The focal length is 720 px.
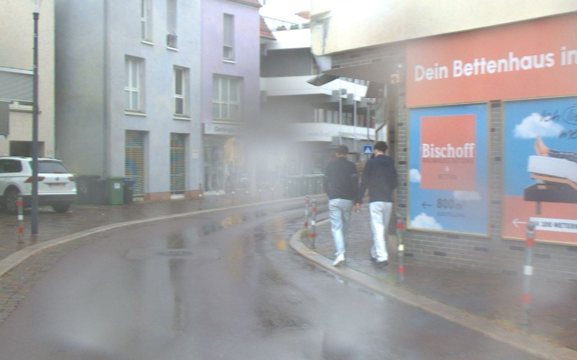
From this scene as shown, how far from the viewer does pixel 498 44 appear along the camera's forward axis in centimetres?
975

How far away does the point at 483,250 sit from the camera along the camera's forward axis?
33.2 ft

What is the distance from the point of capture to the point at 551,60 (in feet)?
30.0

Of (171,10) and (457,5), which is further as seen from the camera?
(171,10)

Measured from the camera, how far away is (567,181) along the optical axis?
9.01m

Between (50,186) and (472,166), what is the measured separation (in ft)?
49.2

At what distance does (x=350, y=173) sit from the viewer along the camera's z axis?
11.4m

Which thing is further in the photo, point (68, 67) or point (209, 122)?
point (209, 122)

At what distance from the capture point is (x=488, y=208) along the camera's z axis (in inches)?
395

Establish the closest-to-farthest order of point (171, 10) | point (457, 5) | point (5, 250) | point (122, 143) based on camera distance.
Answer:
point (457, 5)
point (5, 250)
point (122, 143)
point (171, 10)

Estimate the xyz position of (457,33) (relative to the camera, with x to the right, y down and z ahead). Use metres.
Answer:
(2.47, -2.04, 10.32)

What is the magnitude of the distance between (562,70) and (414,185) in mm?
3032

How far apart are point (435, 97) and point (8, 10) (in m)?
21.3

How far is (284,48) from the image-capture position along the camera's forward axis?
58.7m

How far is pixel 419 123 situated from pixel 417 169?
0.68m

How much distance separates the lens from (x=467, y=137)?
33.8 feet

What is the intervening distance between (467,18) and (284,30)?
1884 inches

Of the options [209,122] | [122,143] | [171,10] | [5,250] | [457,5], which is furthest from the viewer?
[209,122]

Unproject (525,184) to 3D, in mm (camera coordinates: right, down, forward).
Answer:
(3205, 61, 9531)

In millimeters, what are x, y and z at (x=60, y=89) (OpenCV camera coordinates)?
(-9221, -3524, 30010)

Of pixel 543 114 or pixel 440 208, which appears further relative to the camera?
pixel 440 208

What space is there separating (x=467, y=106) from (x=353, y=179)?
217 centimetres

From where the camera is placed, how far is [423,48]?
10866mm
